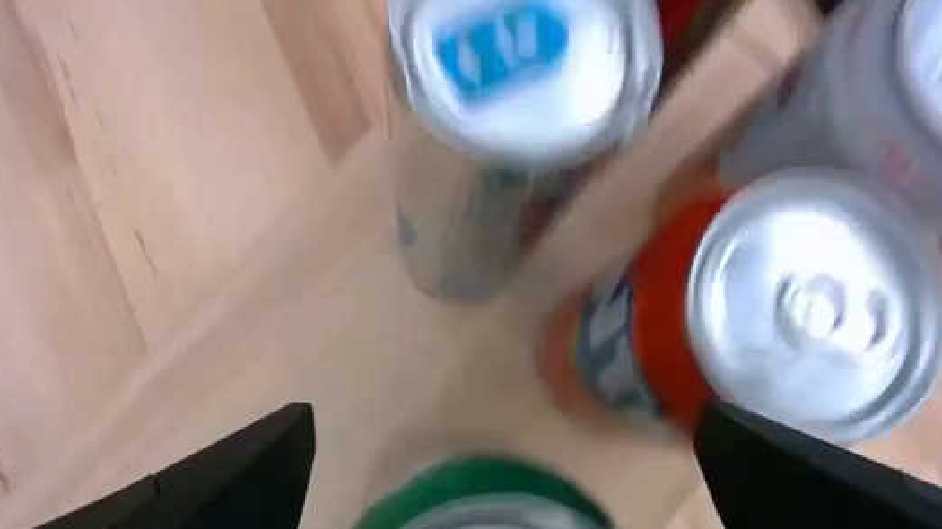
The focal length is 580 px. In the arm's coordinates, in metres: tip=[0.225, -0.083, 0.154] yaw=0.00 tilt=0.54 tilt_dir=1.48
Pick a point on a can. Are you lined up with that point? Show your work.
Can: pixel (526, 70)
Going straight down, the gripper lands at: (470, 426)
Gap right in the picture: about 0.001 m
Gap up in the picture: about 0.061 m
Picture right, in the arm's axes = (cos(yaw), sin(yaw)) = (cos(0.00), sin(0.00)) = (1.000, 0.000)
Picture up, in the arm's axes = (-sin(yaw), cos(yaw)) = (0.000, 1.000)
Move = gap right * picture right + gap up * picture up = 0.001 * (1.000, 0.000) + 0.061 * (0.000, 1.000) = (0.001, 0.061) m
Target = tip + move = (0.225, -0.083) + (0.001, 0.061) = (0.226, -0.022) m
Length of the move = sqrt(0.001^2 + 0.061^2) = 0.061 m
Lined up (within 0.02 m)? 0.061 >= 0.02, so no
